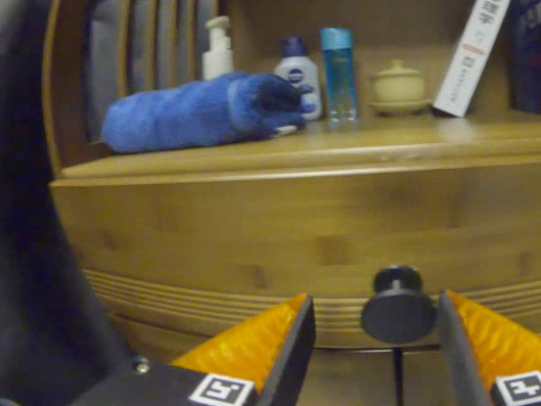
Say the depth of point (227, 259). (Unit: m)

Around 0.205 m.

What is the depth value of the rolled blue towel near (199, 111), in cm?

Around 26.6 cm.

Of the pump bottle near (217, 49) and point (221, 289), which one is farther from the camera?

The pump bottle near (217, 49).

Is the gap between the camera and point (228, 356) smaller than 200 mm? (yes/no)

Yes.

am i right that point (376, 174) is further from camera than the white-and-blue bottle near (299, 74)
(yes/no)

No.

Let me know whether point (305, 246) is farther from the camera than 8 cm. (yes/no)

Yes.

